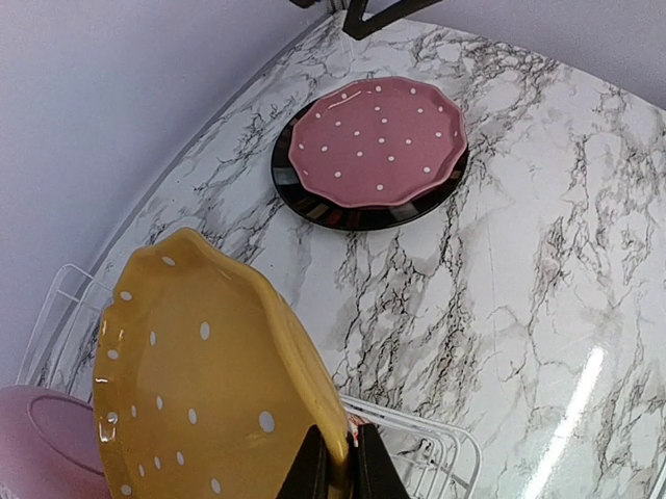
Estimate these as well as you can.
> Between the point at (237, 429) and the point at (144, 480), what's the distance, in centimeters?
About 9.9 cm, straight-line.
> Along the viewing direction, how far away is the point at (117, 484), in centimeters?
The depth is 15.3 cm.
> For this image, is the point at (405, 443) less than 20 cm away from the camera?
No
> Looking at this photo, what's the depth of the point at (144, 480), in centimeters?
I'd estimate 15.5 cm.
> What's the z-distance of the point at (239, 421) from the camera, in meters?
I'd say 0.127 m.
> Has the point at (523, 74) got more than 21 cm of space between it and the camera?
Yes
